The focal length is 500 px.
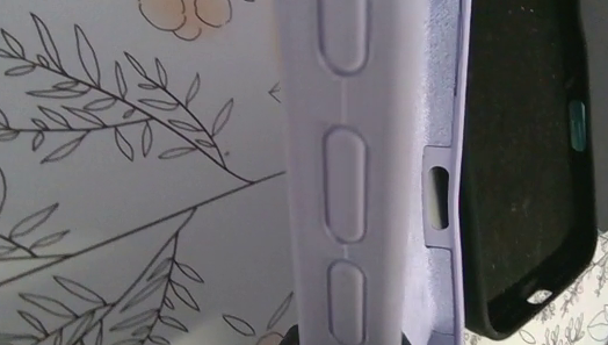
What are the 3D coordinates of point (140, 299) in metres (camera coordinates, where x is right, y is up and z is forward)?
(-0.031, -0.024, 0.098)

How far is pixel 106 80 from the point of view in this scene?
92mm

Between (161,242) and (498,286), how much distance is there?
0.373ft

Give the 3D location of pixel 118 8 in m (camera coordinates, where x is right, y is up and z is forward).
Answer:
(-0.033, 0.030, 0.093)

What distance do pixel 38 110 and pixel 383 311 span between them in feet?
0.218

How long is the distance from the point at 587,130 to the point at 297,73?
6.93 inches

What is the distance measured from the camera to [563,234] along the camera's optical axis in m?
0.185

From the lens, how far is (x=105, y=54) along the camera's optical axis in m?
0.092

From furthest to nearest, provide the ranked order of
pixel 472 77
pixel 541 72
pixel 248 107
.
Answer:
pixel 541 72
pixel 472 77
pixel 248 107

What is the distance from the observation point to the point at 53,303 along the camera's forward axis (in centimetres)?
9.0

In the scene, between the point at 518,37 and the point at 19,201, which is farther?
the point at 518,37

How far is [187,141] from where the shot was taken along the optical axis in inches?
4.00

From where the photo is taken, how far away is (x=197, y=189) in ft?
0.340

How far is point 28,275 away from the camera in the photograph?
8.7 cm

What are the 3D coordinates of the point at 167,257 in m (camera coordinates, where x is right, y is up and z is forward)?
(-0.027, -0.017, 0.101)

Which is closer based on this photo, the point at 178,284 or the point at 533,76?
the point at 178,284

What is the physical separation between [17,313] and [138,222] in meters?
0.024

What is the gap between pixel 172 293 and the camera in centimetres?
10.2

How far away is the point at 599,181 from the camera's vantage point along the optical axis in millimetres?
189

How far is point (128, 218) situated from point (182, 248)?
12 millimetres

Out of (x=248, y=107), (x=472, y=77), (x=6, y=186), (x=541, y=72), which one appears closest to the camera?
(x=6, y=186)

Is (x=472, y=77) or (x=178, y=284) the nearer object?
(x=178, y=284)

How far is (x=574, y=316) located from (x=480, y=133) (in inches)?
4.35
